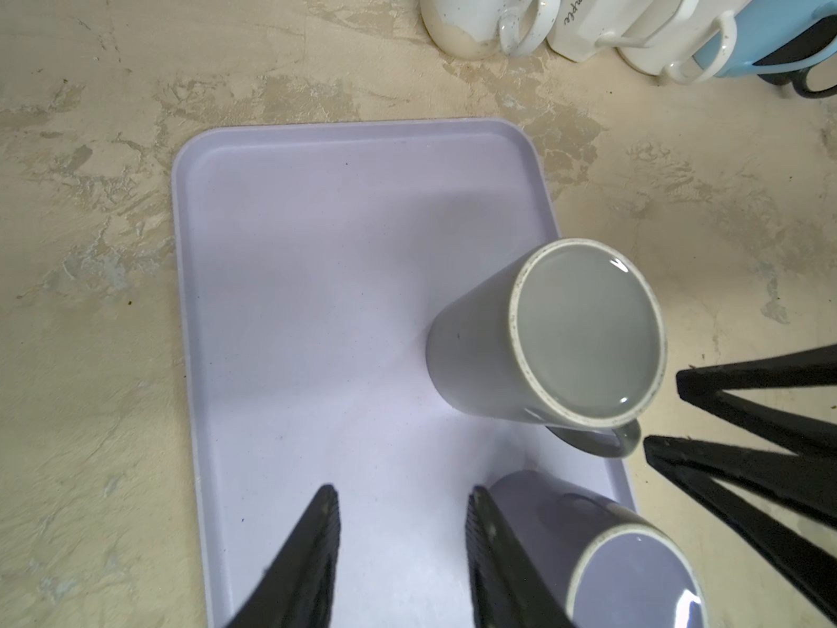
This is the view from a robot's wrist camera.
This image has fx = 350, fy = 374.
What vertical jog, in the gripper frame, puts the fingertips in line with the lilac tray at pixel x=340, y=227?
A) up by 2.1 cm
B) down by 2.1 cm
A

How would you describe where the handle at pixel x=516, y=45 is, relative to the fingers, on all three gripper axes?
A) right by 8.5 cm, down by 13.1 cm and forward by 25.1 cm
B) left by 8.5 cm, up by 13.1 cm and forward by 25.1 cm
C) right by 8.5 cm, up by 13.1 cm and forward by 25.1 cm
D) left by 8.5 cm, down by 13.1 cm and forward by 25.1 cm
C

Estimate how far from the lens the lilac tray is.
A) 81.6 cm
B) 25.3 cm
C) 45.5 cm
B

How far do the fingertips need to slide left or right to match up with the lilac tray?
A) right by 4.4 cm
B) left by 4.4 cm
B

